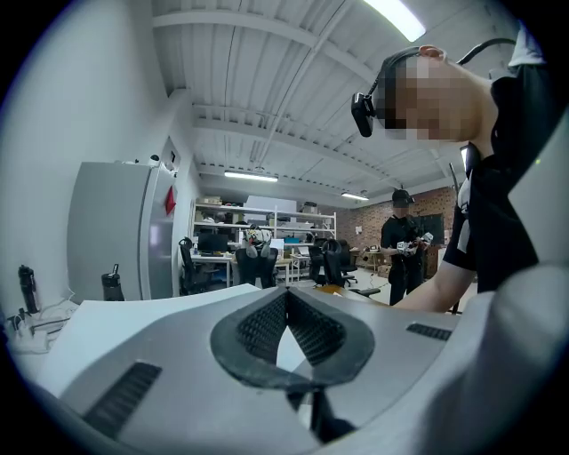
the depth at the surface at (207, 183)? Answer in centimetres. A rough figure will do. Approx. 323 cm.
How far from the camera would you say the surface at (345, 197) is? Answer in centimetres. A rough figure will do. Approx. 479 cm.
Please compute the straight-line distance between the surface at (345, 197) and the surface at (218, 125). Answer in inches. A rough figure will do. Approx. 180 in.
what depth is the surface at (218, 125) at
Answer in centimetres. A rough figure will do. Approx. 165 cm.
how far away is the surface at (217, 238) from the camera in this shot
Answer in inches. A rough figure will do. Approx. 104 in.
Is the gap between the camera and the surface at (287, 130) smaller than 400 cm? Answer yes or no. Yes.
